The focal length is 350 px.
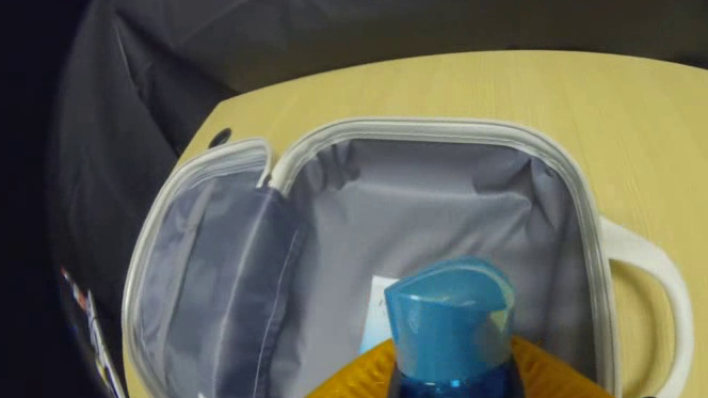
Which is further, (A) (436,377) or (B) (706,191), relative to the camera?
(B) (706,191)

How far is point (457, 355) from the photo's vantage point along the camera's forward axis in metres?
0.090

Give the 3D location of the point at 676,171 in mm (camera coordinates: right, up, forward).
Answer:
(294, 36, 223)

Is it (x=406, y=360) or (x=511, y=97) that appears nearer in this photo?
(x=406, y=360)

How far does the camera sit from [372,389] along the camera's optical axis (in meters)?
0.096

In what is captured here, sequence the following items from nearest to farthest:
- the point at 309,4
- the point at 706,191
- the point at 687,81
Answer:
1. the point at 706,191
2. the point at 687,81
3. the point at 309,4

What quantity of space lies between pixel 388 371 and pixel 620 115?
0.368m

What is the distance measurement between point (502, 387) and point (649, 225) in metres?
0.230

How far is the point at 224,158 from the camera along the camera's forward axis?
37.2cm

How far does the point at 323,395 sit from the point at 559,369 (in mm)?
78

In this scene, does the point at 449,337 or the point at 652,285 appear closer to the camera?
the point at 449,337

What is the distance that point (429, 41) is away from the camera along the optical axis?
0.497 meters

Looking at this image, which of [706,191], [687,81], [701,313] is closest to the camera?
[701,313]

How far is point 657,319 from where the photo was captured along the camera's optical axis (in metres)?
0.165

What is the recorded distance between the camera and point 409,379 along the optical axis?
9.9 centimetres

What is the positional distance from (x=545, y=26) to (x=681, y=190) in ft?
1.179

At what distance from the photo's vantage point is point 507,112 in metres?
0.349

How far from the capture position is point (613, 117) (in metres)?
0.289

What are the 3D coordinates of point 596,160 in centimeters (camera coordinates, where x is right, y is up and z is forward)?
(22.1, 4.5, 26.7)

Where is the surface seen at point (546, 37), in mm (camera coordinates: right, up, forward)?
(275, 291, 429)

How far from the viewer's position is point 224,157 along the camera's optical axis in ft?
1.220

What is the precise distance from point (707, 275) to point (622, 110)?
0.749 feet

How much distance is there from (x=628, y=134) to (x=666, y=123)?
0.063 metres
